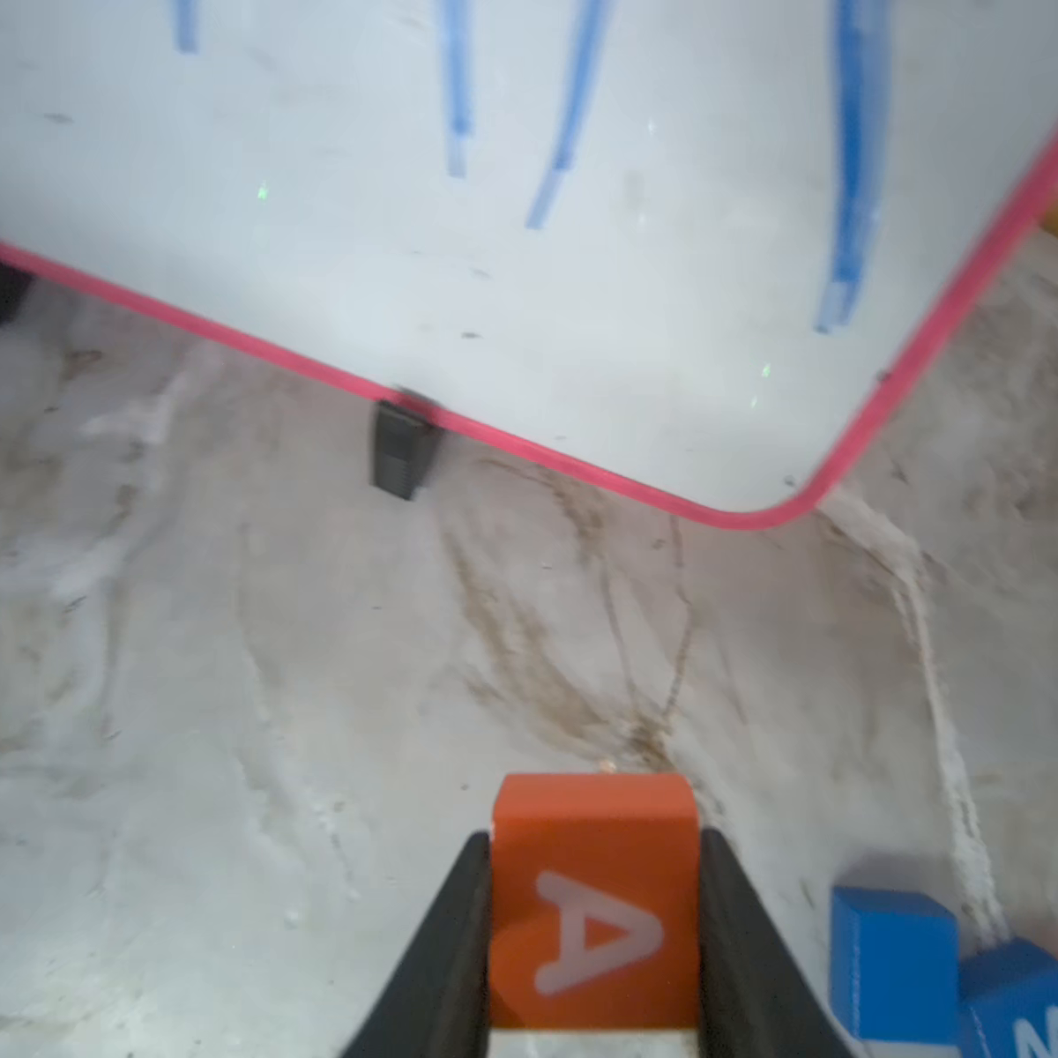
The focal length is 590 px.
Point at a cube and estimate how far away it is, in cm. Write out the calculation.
Location: (893, 931)
Edges: (831, 965), (958, 967)
Apparent size = √((958 - 831)² + (967 - 965)²) = 127 px
Real size ≈ 3.2 cm
Depth = focal length · real size / apparent size = 590 · 3.2 / 127 = 14.9 cm
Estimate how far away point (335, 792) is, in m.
0.170
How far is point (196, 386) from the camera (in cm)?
18.8
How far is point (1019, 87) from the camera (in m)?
0.090
